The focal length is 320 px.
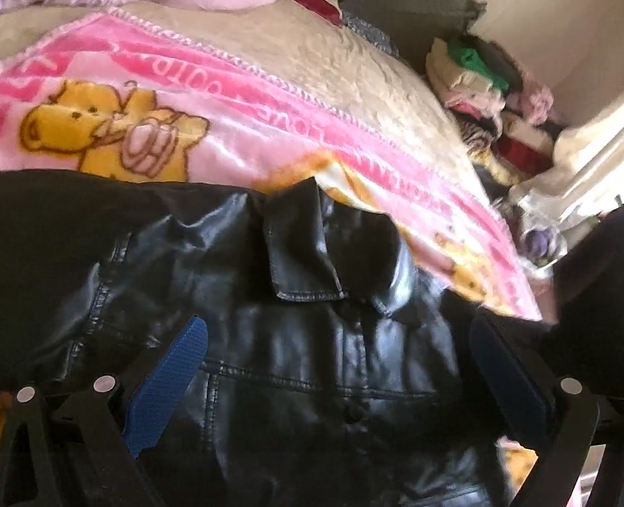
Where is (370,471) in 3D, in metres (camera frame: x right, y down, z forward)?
(0.045, 0.184, 0.224)

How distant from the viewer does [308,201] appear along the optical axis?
325 mm

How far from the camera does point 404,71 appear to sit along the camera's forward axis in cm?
132.9

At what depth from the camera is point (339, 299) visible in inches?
12.09

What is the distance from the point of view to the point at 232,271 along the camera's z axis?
0.259 m

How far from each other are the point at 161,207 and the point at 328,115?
0.415 meters

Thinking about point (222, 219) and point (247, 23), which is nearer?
point (222, 219)

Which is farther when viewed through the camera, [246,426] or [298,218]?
[298,218]

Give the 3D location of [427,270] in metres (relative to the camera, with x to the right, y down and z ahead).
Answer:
(0.165, 0.025, 0.442)

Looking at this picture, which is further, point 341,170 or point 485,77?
point 485,77

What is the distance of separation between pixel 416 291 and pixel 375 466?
0.210 m

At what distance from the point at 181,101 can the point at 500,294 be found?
633 mm

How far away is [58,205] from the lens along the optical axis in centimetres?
18.1

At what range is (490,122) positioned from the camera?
1.343 meters

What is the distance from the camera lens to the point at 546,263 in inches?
51.92

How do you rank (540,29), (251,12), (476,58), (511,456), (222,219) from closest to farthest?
1. (222,219)
2. (511,456)
3. (251,12)
4. (476,58)
5. (540,29)

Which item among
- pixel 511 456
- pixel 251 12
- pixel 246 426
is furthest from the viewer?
pixel 251 12

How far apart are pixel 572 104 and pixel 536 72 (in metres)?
0.423

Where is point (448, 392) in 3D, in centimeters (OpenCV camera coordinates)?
(14.9, 15.9, 31.5)

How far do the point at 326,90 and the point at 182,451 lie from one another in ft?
2.338

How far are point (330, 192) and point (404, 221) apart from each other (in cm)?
14.8

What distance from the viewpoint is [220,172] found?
1.080 feet

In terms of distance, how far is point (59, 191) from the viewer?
0.188 m
